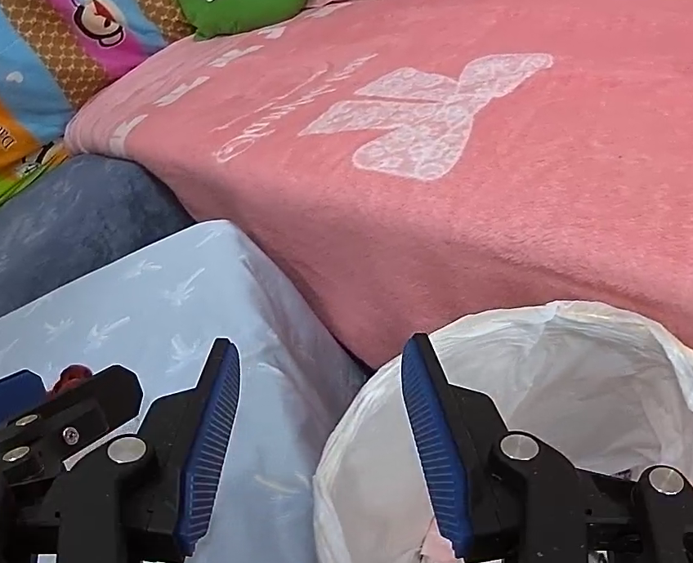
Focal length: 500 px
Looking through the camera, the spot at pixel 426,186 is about 40.9 centimetres away.
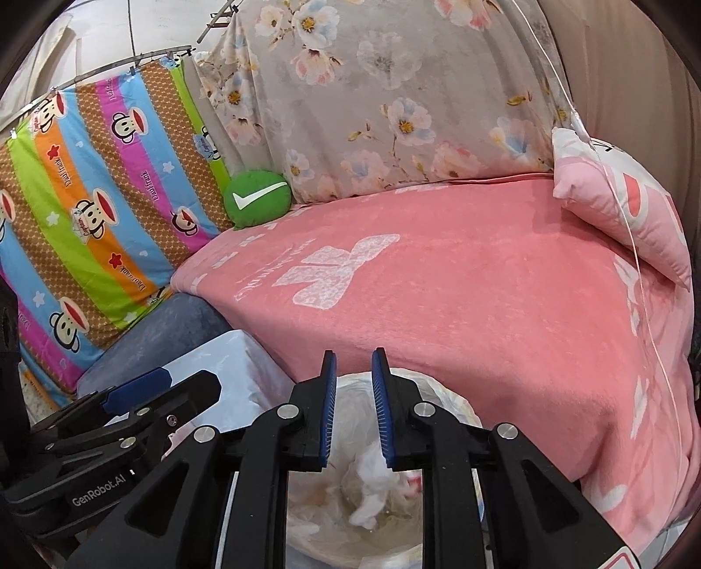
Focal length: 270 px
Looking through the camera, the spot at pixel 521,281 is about 34.7 centimetres away.
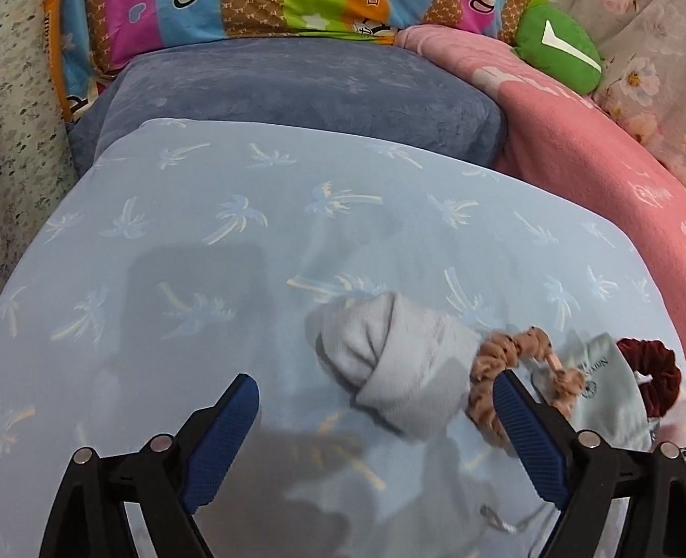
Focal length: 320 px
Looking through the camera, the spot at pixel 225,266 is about 18.9 centimetres away.
